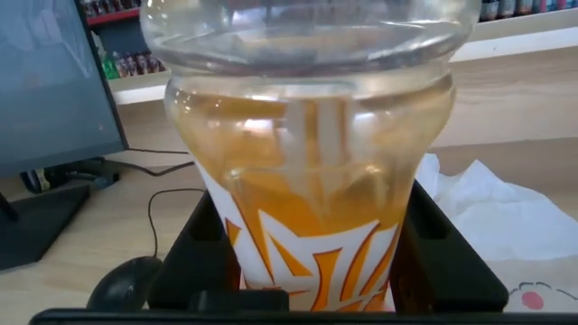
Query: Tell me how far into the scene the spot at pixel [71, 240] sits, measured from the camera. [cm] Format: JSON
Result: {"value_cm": 40.2}
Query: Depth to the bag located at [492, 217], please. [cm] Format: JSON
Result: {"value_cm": 19.9}
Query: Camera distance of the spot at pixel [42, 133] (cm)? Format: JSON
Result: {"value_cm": 36.0}
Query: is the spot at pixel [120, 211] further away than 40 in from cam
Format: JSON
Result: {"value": false}
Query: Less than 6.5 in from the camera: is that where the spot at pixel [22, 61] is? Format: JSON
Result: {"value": false}
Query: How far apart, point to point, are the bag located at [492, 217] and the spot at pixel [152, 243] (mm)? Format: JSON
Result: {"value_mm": 362}
